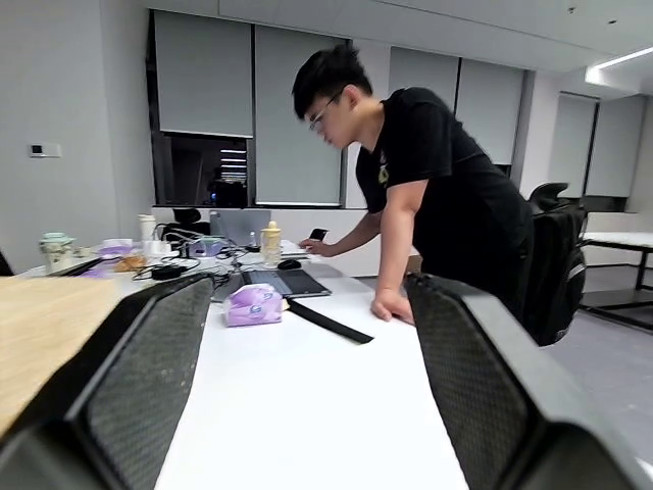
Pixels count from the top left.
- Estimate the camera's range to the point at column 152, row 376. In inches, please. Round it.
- 3 inches
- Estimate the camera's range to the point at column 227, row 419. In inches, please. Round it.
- 15 inches
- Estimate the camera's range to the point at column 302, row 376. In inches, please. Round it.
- 19 inches
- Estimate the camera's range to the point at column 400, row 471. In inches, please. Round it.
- 12 inches
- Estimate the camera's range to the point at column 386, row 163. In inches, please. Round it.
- 35 inches
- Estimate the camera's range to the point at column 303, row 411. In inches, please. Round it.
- 15 inches
